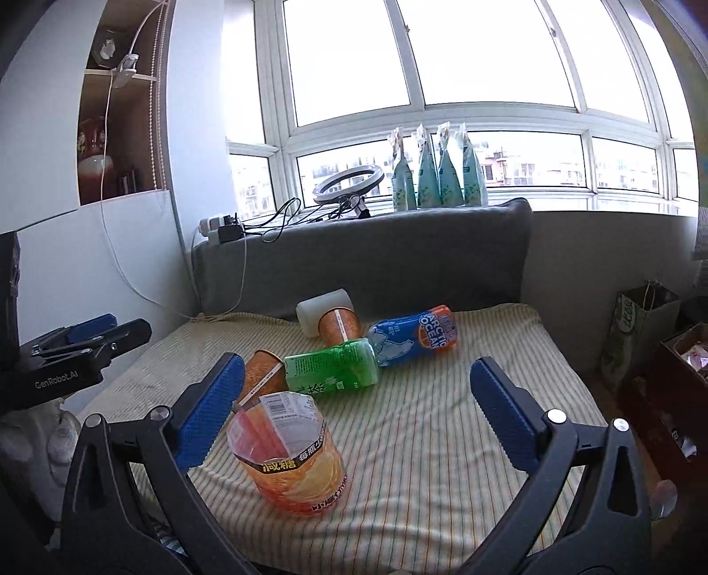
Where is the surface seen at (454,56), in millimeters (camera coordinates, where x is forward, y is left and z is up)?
(939, -483, 1097)

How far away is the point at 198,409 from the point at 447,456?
24.3 cm

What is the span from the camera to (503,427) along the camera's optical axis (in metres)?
0.075

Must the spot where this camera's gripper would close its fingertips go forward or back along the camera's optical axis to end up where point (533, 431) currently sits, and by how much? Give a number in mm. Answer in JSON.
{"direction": "back", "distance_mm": 71}

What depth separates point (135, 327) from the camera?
0.473 feet

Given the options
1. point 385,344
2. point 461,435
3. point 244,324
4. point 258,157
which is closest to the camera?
point 461,435

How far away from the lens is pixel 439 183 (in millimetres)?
649

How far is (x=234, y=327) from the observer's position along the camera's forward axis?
0.592 m

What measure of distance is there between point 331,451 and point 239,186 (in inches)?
45.49

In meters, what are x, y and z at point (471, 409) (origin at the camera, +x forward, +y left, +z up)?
(0.271, -0.134, -0.151)

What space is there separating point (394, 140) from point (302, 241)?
1.190 ft

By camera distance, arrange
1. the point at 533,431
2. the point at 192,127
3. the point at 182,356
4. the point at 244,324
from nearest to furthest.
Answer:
the point at 533,431 → the point at 182,356 → the point at 244,324 → the point at 192,127

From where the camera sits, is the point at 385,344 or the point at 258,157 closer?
the point at 385,344

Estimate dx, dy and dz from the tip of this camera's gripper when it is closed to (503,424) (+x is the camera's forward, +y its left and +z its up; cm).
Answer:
(-5.5, -5.0, -1.4)

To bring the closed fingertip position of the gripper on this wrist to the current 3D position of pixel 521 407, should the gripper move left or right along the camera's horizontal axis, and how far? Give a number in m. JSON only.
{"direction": "right", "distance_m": 0.052}

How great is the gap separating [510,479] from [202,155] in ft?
3.482

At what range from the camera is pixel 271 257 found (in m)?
0.599

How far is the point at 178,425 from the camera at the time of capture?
0.061 m

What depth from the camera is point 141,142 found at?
0.567 metres

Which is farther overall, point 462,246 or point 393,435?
point 462,246

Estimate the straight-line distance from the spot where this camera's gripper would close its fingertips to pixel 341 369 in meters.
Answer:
0.213

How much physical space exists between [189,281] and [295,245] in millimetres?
407

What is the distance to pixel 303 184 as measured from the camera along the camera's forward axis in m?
1.373

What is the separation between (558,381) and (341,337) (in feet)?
1.017

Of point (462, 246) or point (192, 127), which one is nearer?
point (462, 246)

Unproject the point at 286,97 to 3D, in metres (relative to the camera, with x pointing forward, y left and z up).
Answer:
(1.161, 0.365, 0.956)

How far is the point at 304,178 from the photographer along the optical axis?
136.2cm
